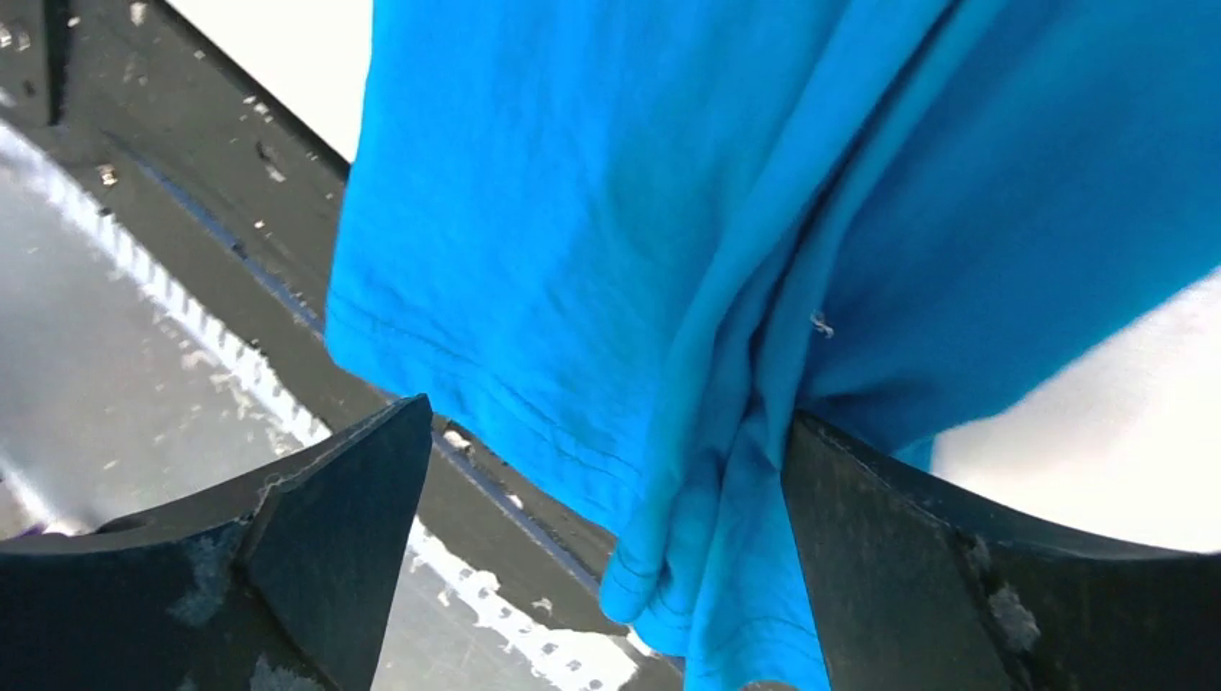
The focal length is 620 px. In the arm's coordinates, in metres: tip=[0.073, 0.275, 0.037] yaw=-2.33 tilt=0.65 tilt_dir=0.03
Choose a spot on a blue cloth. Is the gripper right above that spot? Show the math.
Blue cloth: pixel (591, 287)
Spot straight below the gripper: (629, 392)
Error right in the picture ≈ -0.011 m
Error up in the picture ≈ 0.026 m
Picture right, in the arm's axes = (cos(yaw), sin(yaw)) = (cos(-2.33), sin(-2.33)) = (-0.688, -0.725)
Picture up, in the arm's axes = (-sin(yaw), cos(yaw)) = (0.725, -0.688)
Move = error right × picture right + error up × picture up = -0.011 × (-0.688, -0.725) + 0.026 × (0.725, -0.688) = (0.026, -0.010) m
Target = tip + move = (0.073, 0.275) + (0.026, -0.010) = (0.099, 0.265) m
Distance to move = √(0.026² + (-0.010)²) = 0.028 m
Lined up (within 0.02 m)? 0.028 ≥ 0.02, so no
